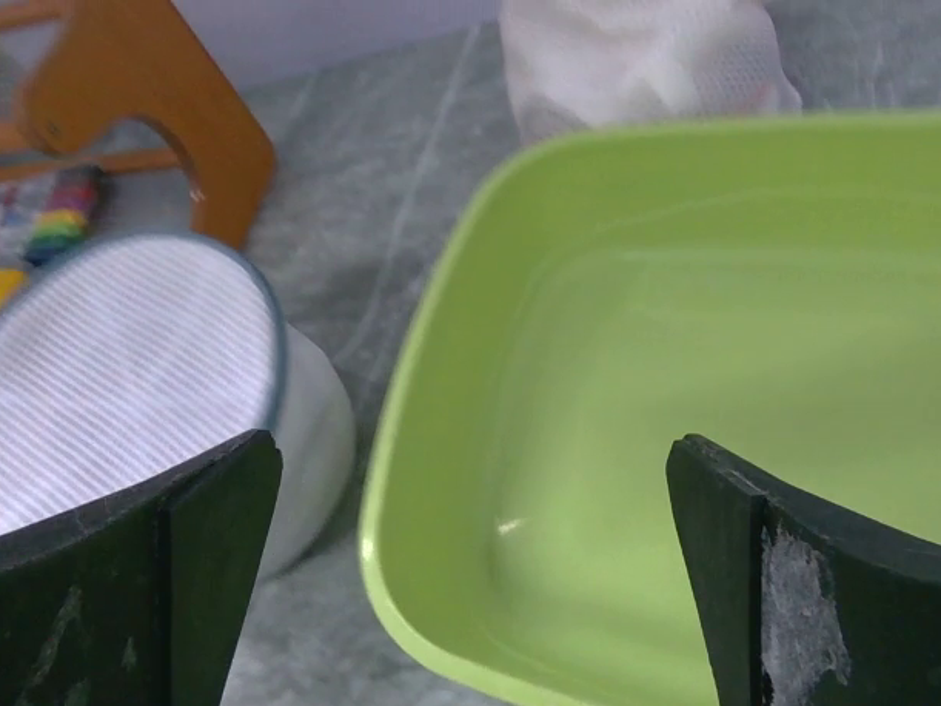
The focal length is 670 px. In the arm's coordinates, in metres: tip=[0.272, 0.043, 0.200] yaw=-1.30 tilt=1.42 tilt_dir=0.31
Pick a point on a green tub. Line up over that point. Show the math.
Green tub: at (787, 355)
Going straight down, the gripper lands at: (595, 615)
Error right in the image ≈ 0.109 m
Error up in the image ≈ 0.124 m
Image right, in the arm's axes = (cos(yaw), sin(yaw)) = (cos(-1.30), sin(-1.30)) = (0.267, -0.964)
Image up, in the arm's axes = (-sin(yaw), cos(yaw)) = (0.964, 0.267)
Move = error right * image right + error up * image up = 0.109 * (0.267, -0.964) + 0.124 * (0.964, 0.267) = (0.149, -0.072) m
Target = tip + move = (0.272, 0.043) + (0.149, -0.072) = (0.421, -0.029) m
Length of the move = sqrt(0.149^2 + (-0.072)^2) = 0.165 m
Lined up before moving (within 0.02 m)? 0.165 >= 0.02, so no
